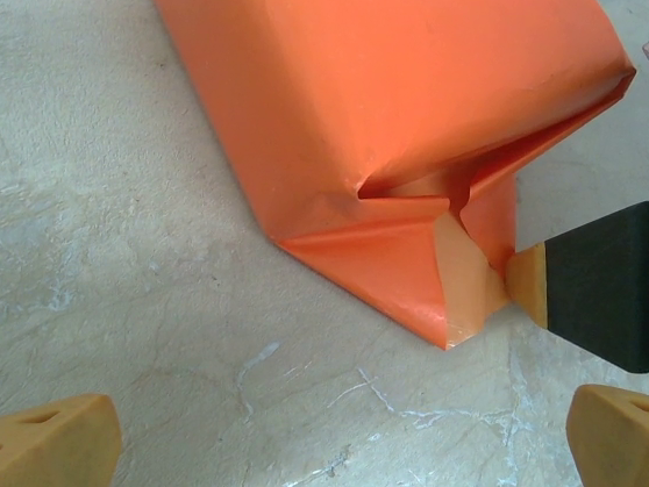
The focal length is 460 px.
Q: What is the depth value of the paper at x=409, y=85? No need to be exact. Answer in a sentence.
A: It's about 5 in away.
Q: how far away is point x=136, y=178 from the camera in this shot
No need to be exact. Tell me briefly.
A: Approximately 6 in.
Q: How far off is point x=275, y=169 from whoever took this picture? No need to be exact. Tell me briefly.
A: Looks like 6 in.
